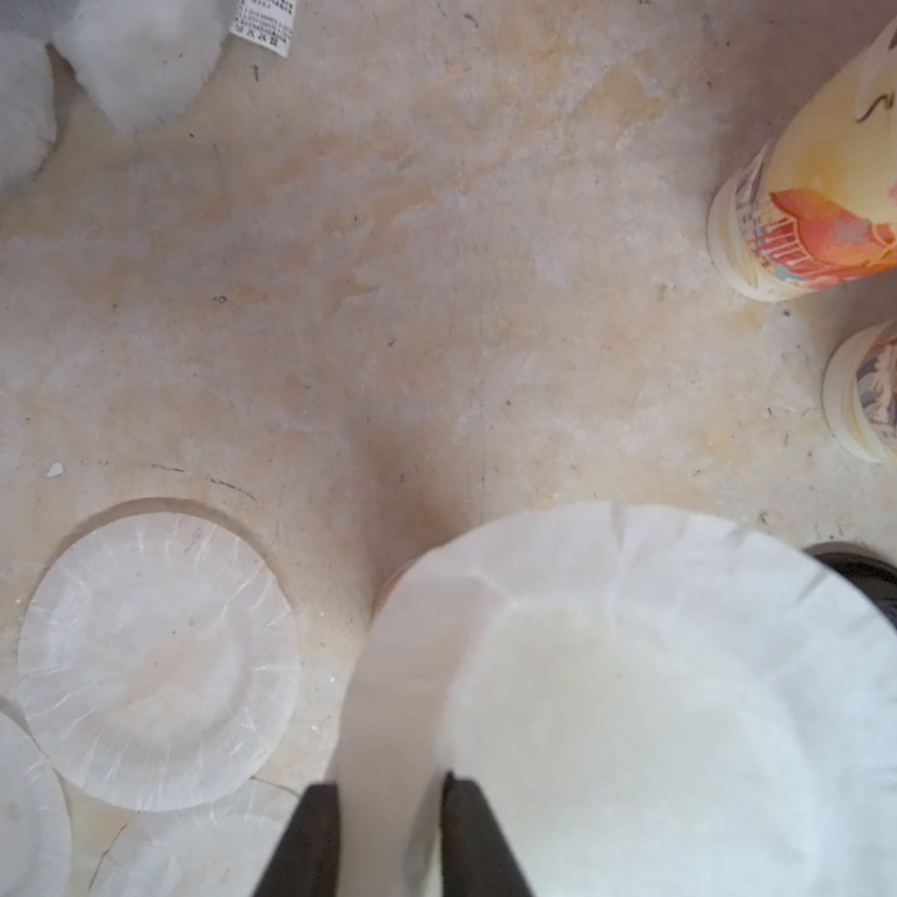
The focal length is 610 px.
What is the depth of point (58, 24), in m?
0.21
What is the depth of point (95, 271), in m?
0.27
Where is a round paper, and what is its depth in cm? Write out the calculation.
Pixel: (158, 647)
Endpoints: (158, 513), (158, 810)
Size in pixels = 810 − 513 = 297 px
Physical size ≈ 12.0 cm
Distance from the camera = focal length × physical size ÷ size in pixels = 610 × 12.0 ÷ 297 = 24.6 cm
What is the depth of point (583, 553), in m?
0.10
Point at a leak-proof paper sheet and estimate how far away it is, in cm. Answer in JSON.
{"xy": [686, 711], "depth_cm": 10.2}
